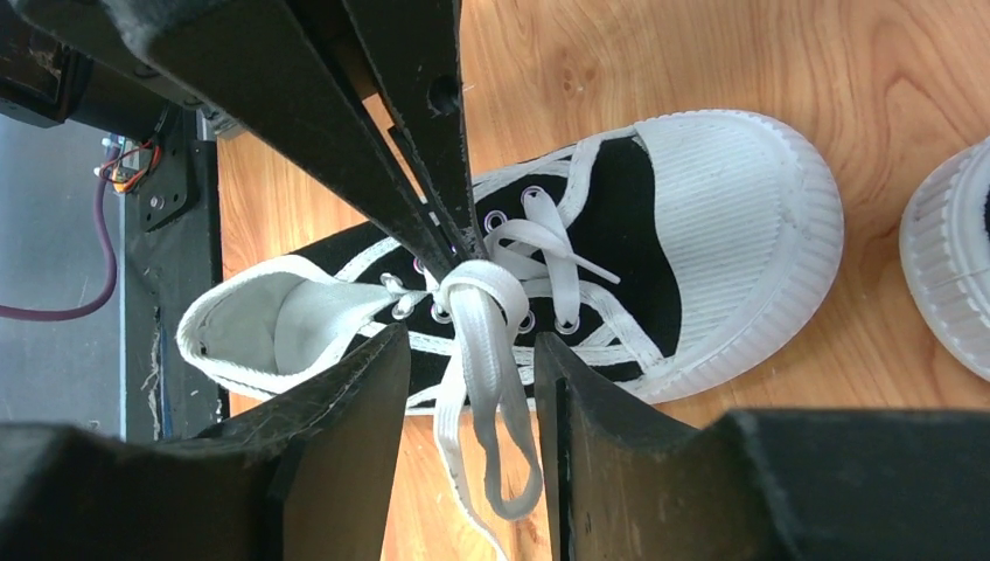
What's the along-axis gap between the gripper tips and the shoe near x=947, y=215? I'd say 7 millimeters.
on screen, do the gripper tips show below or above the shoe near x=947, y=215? In the image, the gripper tips are below the shoe near x=947, y=215.
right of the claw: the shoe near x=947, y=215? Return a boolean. True
